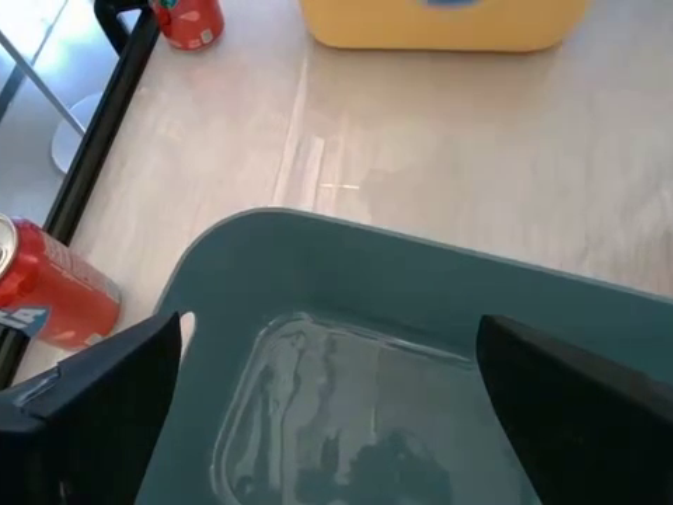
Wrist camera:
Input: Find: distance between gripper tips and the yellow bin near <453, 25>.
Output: 14.9 in
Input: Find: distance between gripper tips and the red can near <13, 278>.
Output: 8.8 in
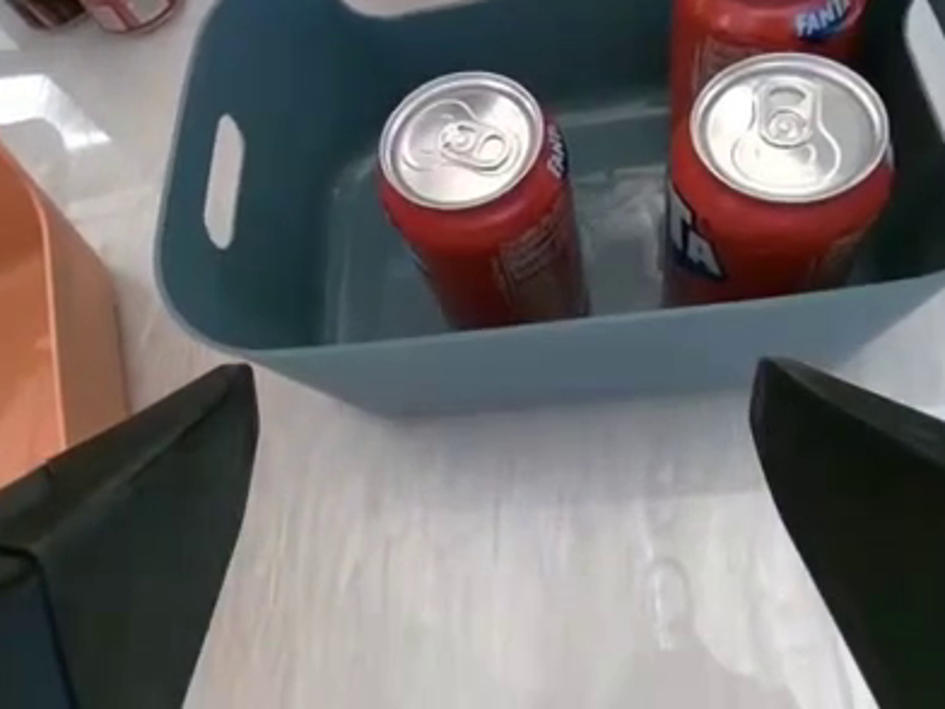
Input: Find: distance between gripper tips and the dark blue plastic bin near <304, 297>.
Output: 10.4 in
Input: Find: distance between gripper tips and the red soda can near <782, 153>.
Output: 6.2 in
